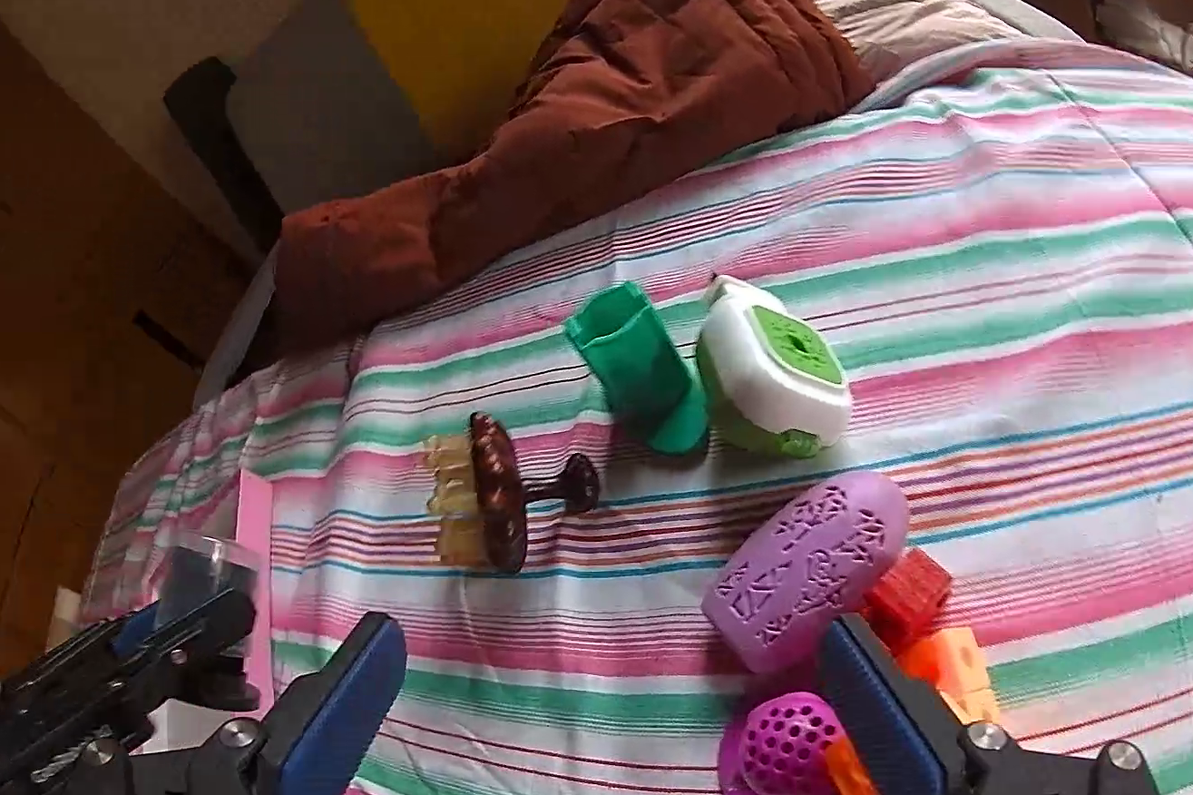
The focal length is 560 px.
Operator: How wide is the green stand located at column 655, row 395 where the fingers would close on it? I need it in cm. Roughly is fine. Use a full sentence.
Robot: The green stand located at column 655, row 395 is approximately 3 centimeters in width.
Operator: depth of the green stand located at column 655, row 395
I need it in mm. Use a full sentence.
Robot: The distance from the camera to the green stand located at column 655, row 395 is 228 millimeters.
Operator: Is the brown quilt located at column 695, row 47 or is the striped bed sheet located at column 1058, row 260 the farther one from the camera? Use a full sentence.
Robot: Between the brown quilt located at column 695, row 47 and the striped bed sheet located at column 1058, row 260, the object deeper in the scene is the brown quilt.
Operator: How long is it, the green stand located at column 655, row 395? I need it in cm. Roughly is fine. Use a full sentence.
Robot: Measured along its longest side, the green stand located at column 655, row 395 is about 7 centimeters.
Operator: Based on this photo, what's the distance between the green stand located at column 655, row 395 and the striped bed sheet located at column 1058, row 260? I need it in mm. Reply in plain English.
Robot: Straight-line distance, the green stand located at column 655, row 395 to the striped bed sheet located at column 1058, row 260: 202 millimeters.
